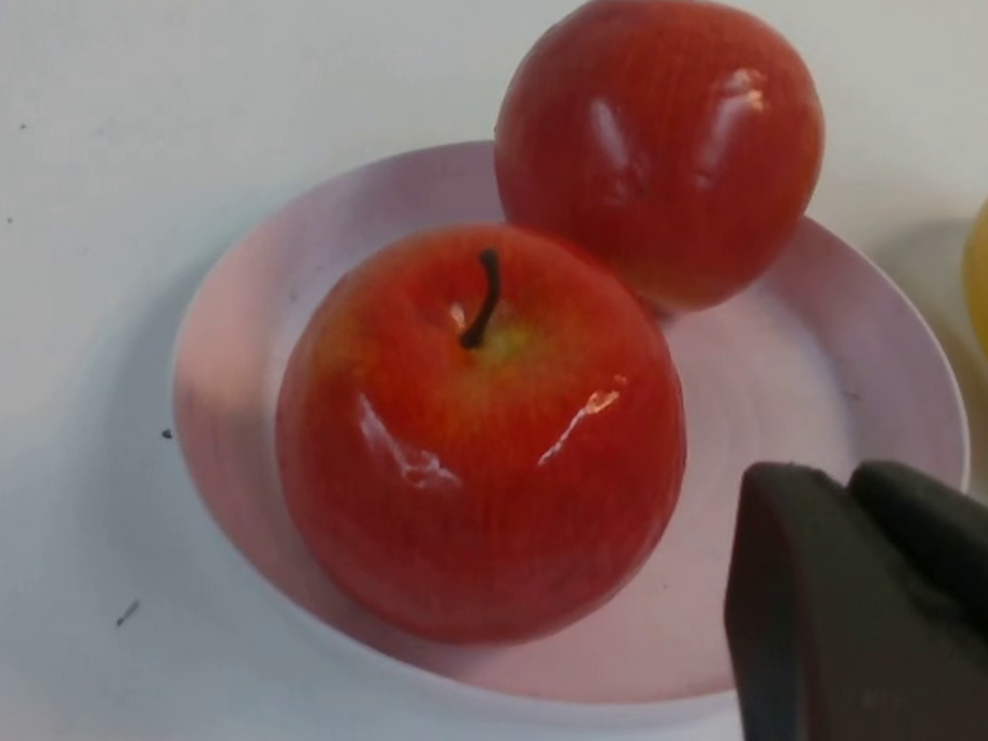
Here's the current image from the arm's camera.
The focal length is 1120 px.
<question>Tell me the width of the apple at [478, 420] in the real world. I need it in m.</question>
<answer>0.077</answer>
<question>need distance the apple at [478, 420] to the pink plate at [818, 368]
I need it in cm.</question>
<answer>13.9</answer>
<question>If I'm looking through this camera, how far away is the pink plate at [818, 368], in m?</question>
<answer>0.290</answer>
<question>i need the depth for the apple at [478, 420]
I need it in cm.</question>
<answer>18.8</answer>
